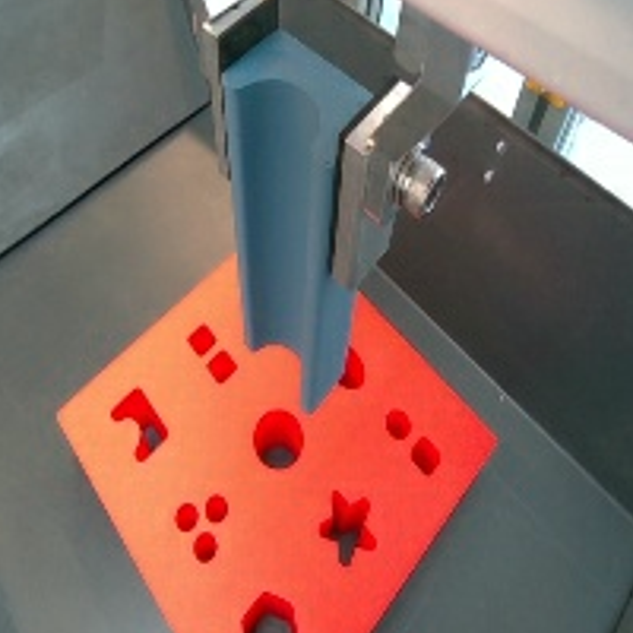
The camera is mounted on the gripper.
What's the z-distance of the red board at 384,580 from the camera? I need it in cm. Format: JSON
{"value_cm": 31.4}
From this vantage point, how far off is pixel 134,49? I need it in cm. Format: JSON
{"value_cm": 52.7}
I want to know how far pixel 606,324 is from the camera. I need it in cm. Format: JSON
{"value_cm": 34.8}
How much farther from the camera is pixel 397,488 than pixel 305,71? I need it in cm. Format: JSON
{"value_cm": 21.6}
